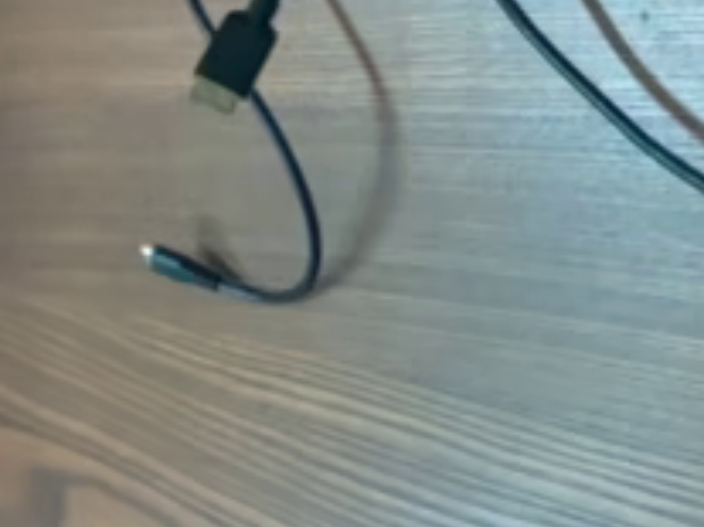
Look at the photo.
Question: What's the range from the camera to the spot at pixel (474, 338)?
Answer: About 46.6 centimetres from the camera.

Question: How much further away from here is the spot at pixel (175, 491) than the spot at pixel (294, 317)?
Answer: Looks like 9.2 centimetres.

Question: Compute the depth of the spot at pixel (76, 188) in camera coordinates.
Answer: Its depth is about 68.7 centimetres.

Question: Identify the one closer to the camera: the spot at pixel (154, 110) or the spot at pixel (586, 69).
Answer: It's the spot at pixel (586, 69).

Question: dist the spot at pixel (311, 8) to the spot at pixel (154, 110)?
Answer: About 13.5 centimetres.

Question: What's the range from the camera to the spot at pixel (311, 8)?
Answer: It's roughly 52.1 centimetres from the lens.

